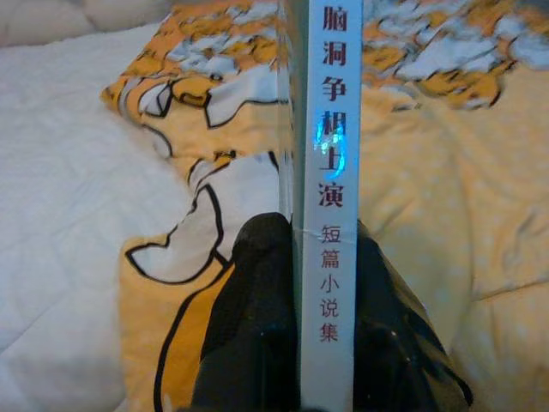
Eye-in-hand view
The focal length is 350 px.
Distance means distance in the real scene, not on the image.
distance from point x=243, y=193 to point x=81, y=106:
55.0 cm
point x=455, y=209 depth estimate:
33.2 cm
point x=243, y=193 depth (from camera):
32.3 cm
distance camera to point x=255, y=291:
6.5 cm
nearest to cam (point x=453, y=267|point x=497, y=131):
point x=453, y=267
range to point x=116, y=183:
46.9 cm
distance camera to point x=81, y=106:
69.5 cm
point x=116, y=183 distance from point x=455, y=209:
41.0 cm
